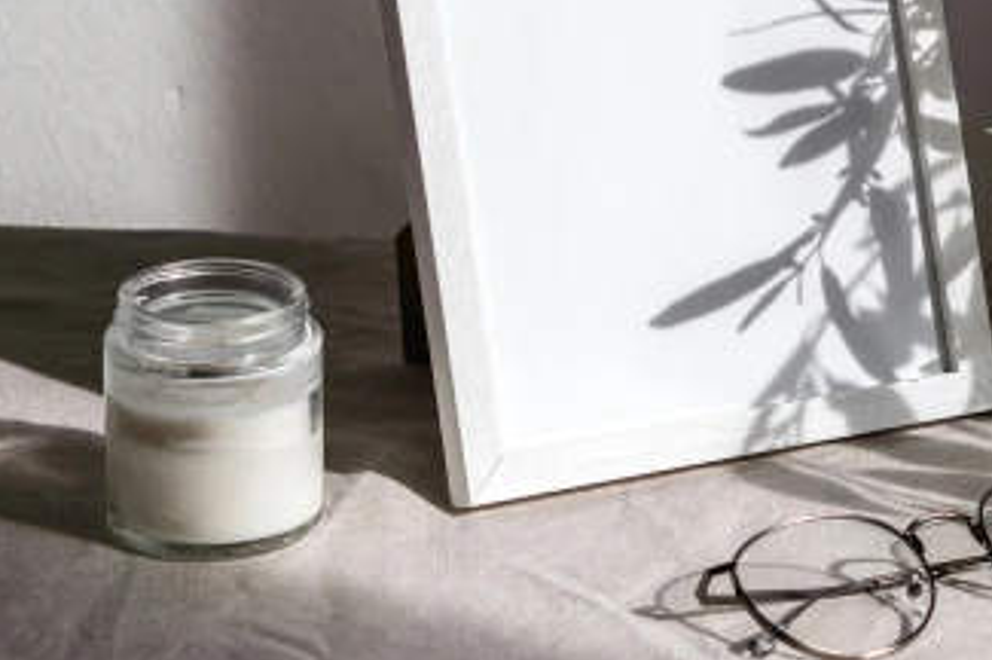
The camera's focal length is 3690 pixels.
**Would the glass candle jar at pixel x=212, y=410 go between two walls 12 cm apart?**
Yes

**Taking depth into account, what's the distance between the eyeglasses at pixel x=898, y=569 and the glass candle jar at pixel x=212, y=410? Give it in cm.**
~18.4 cm

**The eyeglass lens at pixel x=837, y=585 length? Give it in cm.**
~5.2 cm

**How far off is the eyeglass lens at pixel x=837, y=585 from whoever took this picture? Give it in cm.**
~95.4 cm

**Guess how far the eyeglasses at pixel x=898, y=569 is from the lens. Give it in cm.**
~96.6 cm

